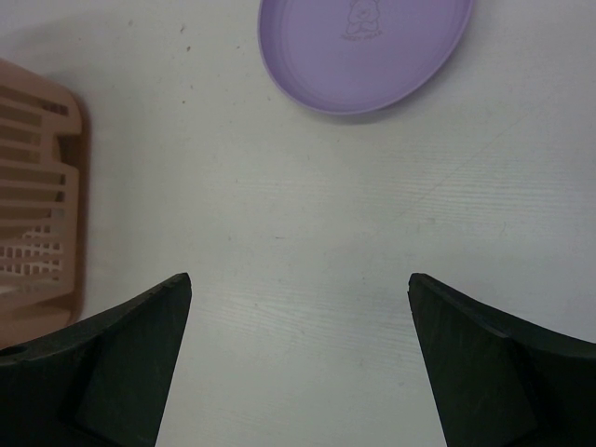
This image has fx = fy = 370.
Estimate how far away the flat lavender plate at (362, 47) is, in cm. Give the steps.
Physical size ≈ 17.4 cm
Edge pixels: (263, 57), (448, 57)
Size in the image = 448 - 263 = 185 px
Depth = focal length · physical size / size in the image = 370 · 17.4 / 185 = 34.8 cm
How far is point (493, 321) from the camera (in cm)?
9.2
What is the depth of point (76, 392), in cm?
7.4
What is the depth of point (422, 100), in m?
0.322
